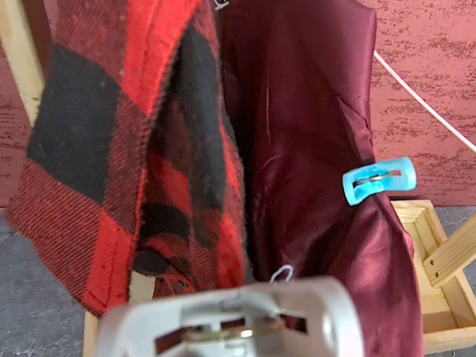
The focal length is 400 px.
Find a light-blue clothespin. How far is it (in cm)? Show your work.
Position in the image: (372, 179)
Endpoints: (344, 189), (414, 170)
Apparent size = √((414 − 344)² + (189 − 170)²) = 73 px
Real size ≈ 3.1 cm
Distance = focal length × real size ÷ apparent size = 400 × 3.1 ÷ 73 = 17.0 cm
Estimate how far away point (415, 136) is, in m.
0.624
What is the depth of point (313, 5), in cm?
18.9
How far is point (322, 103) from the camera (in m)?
0.192
